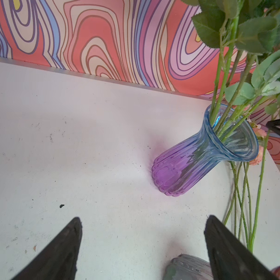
Query: The purple vase at pixel (196, 164): how far in front of the fingers, along the direction the hand points?
Result: 17.9 cm.
Query: Does the purple vase at pixel (196, 164) appear on the right-hand side relative to the gripper? (yes/no)
Result: Yes.
